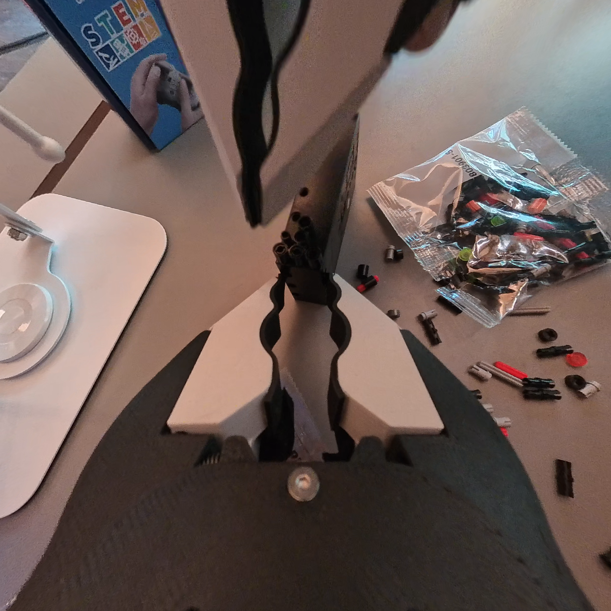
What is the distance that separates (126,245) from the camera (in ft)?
0.70

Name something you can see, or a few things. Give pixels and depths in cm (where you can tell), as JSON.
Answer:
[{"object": "black studded brick assembly", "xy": [302, 254], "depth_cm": 11.9}, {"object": "clear plastic bag", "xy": [489, 231]}, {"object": "worktop", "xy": [205, 185], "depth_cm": 22.6}, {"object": "blue cardboard box", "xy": [132, 66], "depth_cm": 18.9}]

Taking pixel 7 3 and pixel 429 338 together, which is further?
pixel 7 3

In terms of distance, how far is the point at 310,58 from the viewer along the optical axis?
0.06 metres

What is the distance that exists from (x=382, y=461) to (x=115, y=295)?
22.2cm

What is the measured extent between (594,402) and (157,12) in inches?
14.48

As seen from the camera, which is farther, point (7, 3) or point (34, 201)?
point (7, 3)

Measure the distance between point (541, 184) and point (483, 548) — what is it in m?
0.22

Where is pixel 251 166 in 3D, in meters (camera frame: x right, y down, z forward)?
(-0.018, -0.046, 0.084)

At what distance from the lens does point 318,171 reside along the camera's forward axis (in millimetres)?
137

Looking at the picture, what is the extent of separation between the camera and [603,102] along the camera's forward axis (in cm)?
19.5

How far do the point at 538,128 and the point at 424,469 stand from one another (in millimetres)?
247

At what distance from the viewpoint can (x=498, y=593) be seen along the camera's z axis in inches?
1.47

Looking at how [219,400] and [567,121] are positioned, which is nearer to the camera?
[219,400]

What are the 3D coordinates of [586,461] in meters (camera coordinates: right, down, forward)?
(0.145, 0.081, 0.132)

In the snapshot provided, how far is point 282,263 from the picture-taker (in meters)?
0.13

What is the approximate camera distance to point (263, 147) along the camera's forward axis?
0.290 feet

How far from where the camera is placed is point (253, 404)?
0.07 metres
